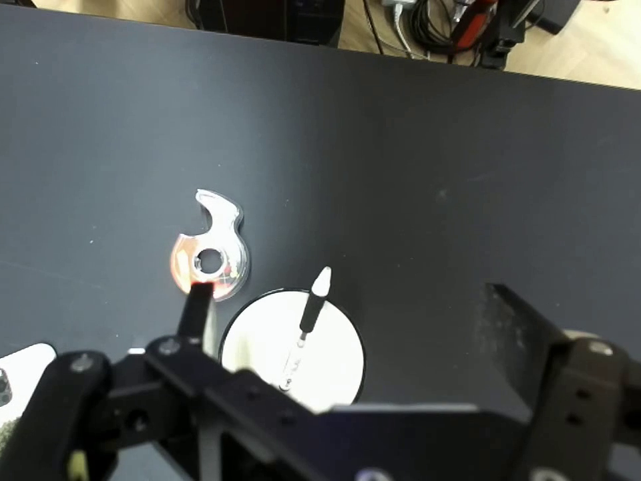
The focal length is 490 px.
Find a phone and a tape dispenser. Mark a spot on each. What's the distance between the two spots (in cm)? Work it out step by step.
Phone: pixel (9, 391), depth ≈ 40.6 cm
Tape dispenser: pixel (222, 248), depth ≈ 41.1 cm
Difference across the image ≈ 21.2 cm
Depth difference = 41.1 - 40.6 = 0.5 cm
Straight-line distance = √(difference across the image² + depth difference²) = √(21.2² + 0.5²) = 21.2 cm
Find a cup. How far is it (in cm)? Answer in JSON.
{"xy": [338, 351], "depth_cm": 32.3}
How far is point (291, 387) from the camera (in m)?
0.321
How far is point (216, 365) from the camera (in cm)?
10.6
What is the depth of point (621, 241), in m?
0.409
